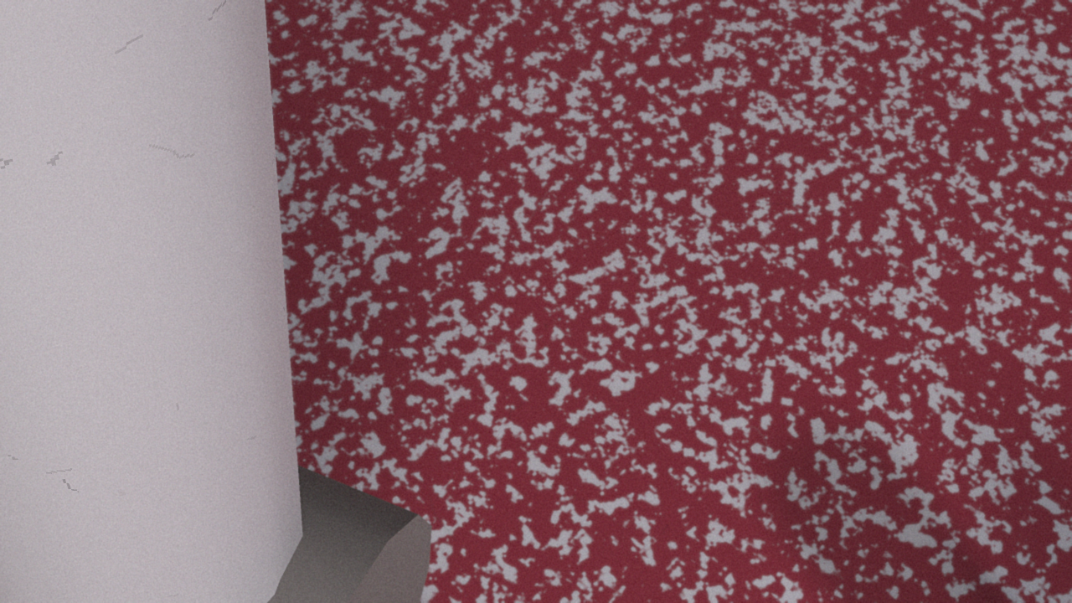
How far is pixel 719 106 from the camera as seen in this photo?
617mm

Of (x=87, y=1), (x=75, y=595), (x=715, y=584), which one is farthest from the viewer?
(x=715, y=584)

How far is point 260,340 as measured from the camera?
0.206 m

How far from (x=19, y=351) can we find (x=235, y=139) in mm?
39

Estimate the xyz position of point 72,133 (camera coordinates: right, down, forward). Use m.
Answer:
(-0.052, -0.019, 0.150)

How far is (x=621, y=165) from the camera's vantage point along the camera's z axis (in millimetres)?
600

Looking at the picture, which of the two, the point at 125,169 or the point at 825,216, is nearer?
the point at 125,169

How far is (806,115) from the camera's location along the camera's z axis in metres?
0.615

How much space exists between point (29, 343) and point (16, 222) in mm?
22

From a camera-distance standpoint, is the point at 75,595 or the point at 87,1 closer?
the point at 87,1

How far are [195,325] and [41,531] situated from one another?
4.8 cm

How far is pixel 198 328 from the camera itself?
18.7 cm

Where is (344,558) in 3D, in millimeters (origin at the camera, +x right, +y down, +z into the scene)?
(-38, 51, 266)

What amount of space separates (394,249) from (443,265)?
0.023 meters

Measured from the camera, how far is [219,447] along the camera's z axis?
0.689ft

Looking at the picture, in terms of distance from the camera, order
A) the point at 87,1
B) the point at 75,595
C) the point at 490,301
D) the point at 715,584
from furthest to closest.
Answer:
the point at 490,301, the point at 715,584, the point at 75,595, the point at 87,1

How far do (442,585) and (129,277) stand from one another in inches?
13.87

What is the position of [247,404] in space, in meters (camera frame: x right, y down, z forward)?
(-0.045, 0.016, 0.209)

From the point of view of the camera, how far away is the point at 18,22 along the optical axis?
137 millimetres

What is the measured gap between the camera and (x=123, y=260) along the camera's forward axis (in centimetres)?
16.7

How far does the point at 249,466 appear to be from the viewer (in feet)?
0.726

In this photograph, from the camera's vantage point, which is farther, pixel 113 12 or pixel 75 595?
pixel 75 595

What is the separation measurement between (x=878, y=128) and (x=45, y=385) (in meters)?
0.496
